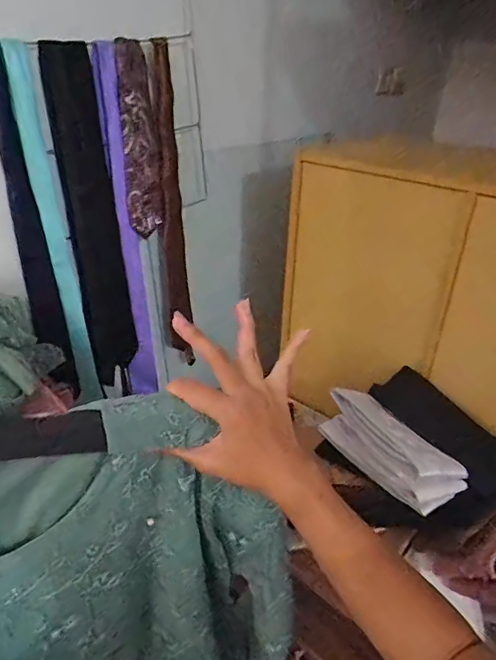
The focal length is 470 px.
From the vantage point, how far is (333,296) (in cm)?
108.2

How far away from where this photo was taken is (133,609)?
415mm

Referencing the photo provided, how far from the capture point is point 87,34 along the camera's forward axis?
2.563 ft

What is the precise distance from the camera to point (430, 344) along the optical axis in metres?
0.977

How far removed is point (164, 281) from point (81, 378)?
0.283 meters

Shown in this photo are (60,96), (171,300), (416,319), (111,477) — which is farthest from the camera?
(171,300)

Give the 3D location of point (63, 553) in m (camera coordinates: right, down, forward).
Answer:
(-0.136, 0.165, 0.348)

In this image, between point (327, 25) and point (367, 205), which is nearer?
point (367, 205)

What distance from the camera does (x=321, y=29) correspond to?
114.4cm

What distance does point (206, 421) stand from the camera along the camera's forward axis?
0.351 metres

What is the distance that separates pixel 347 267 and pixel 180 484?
2.385 feet

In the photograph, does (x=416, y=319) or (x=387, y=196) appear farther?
(x=416, y=319)

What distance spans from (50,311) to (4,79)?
1.296 feet

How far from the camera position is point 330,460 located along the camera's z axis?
0.933 meters

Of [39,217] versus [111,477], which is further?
[39,217]

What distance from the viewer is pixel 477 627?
659mm

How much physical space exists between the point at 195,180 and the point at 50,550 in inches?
35.02

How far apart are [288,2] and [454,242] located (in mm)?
813

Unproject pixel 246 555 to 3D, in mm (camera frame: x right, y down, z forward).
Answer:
(-1, 211, 440)

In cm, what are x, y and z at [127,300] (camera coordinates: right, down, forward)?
(-26.4, -6.4, 103.6)

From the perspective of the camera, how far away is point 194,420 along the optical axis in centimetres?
35.0

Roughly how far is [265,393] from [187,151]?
0.825m

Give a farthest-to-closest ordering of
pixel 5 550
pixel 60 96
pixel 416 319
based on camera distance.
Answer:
1. pixel 416 319
2. pixel 60 96
3. pixel 5 550
